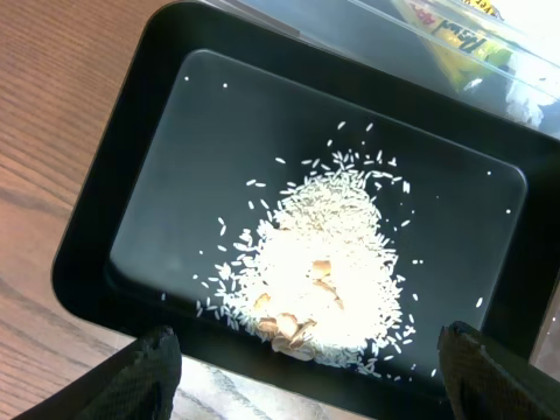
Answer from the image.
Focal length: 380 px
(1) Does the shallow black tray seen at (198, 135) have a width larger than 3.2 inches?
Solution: yep
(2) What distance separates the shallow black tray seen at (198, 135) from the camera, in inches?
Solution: 9.7 inches
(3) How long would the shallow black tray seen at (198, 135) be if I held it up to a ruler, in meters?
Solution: 0.270 meters
